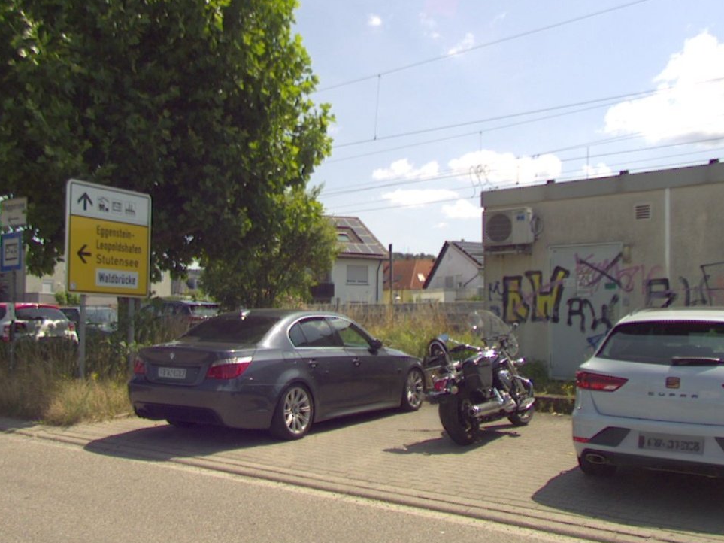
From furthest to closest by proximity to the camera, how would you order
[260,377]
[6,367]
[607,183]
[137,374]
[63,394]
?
[607,183]
[6,367]
[63,394]
[137,374]
[260,377]

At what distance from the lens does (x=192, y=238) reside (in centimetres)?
1517

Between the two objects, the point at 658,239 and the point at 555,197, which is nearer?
the point at 658,239

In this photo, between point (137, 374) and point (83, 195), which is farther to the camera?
point (83, 195)

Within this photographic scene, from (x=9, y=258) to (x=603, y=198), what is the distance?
943 cm

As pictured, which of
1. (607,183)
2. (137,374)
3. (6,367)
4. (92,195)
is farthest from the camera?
(607,183)

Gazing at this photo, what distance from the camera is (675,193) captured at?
39.7 ft

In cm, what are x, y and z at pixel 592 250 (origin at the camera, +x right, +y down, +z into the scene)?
(370, -32, 1278)

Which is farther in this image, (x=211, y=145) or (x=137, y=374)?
(x=211, y=145)

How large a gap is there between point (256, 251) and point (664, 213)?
21.2 feet

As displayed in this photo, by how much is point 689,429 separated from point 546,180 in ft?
27.4

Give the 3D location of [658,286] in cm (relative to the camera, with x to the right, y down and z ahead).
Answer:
(448, 25, 1214)

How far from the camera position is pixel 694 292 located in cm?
1188

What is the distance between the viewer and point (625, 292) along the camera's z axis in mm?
12431

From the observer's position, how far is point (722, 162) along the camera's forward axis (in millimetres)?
11738

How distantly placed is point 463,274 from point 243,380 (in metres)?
62.4

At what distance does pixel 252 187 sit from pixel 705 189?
275 inches

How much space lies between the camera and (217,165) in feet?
42.2

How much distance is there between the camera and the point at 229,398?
24.0ft

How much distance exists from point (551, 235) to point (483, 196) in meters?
1.44

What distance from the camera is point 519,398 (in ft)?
29.5

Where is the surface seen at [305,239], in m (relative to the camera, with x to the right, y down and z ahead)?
(-1.34, -0.72, 17.29)

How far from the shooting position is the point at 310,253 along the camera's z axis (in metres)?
17.0
